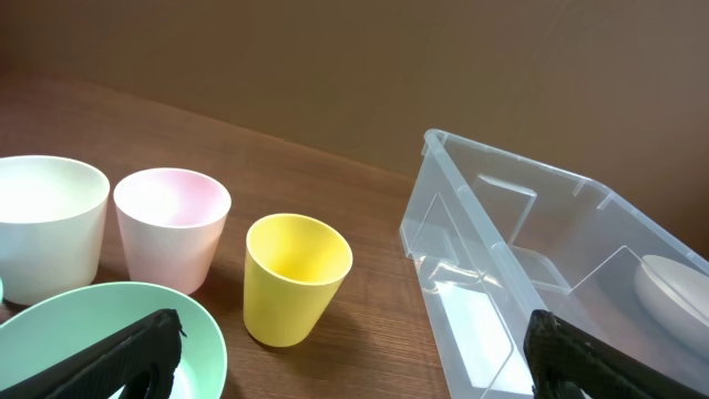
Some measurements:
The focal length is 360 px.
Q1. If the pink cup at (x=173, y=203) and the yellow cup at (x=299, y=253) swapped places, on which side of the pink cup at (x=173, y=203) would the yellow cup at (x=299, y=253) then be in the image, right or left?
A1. left

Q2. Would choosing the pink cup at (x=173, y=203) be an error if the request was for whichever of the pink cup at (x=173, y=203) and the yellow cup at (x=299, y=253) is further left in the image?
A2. no

